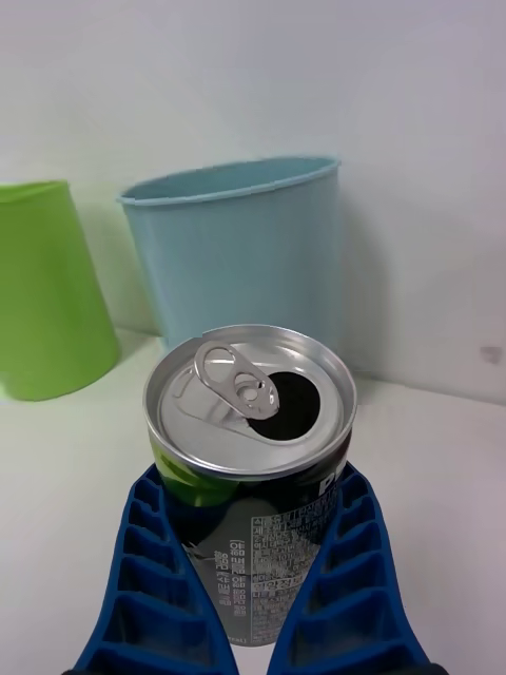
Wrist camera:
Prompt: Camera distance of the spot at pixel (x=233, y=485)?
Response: roughly 3.8 inches

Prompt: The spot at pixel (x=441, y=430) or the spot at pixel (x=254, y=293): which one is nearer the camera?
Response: the spot at pixel (x=254, y=293)

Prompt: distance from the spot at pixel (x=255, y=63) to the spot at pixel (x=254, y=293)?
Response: roughly 8.2 inches

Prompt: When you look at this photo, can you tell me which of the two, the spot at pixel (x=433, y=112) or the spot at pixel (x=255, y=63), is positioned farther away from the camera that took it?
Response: the spot at pixel (x=255, y=63)

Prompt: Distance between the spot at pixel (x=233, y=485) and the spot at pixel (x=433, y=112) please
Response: roughly 12.2 inches

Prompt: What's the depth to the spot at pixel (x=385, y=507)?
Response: roughly 11.6 inches

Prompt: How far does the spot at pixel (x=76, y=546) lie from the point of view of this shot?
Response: roughly 11.9 inches

